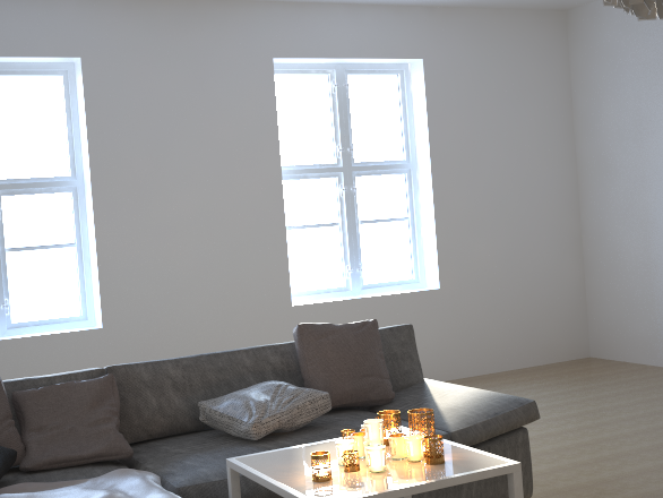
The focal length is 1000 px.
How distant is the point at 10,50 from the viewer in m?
6.14

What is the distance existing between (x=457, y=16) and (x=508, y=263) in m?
1.92

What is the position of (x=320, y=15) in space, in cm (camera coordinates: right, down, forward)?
(-8, -165, 705)

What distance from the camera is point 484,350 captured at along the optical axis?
25.0 feet

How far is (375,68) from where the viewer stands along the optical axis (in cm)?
747

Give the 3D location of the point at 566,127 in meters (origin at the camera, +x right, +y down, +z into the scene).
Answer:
(1.88, -0.97, 7.98)

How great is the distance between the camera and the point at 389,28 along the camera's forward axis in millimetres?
7290

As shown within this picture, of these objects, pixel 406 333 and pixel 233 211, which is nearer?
pixel 406 333

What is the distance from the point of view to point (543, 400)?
21.2 feet

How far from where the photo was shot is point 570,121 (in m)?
8.01

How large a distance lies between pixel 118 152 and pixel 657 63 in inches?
151

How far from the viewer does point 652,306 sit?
7401mm

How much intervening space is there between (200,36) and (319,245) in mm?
1715

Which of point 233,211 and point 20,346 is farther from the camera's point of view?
point 233,211

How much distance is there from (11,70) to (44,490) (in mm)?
3710

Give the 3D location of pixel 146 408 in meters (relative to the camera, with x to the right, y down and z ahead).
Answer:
(-0.76, 0.65, 4.12)

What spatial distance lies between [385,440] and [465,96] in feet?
15.3

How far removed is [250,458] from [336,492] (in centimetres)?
57

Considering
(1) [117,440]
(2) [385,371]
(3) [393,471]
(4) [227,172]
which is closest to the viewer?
(3) [393,471]

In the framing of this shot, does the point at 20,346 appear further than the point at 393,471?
Yes

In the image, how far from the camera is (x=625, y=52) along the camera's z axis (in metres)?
7.43

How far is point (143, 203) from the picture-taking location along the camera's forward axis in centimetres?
649

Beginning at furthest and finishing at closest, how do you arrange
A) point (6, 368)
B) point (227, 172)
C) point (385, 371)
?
point (227, 172) > point (6, 368) > point (385, 371)
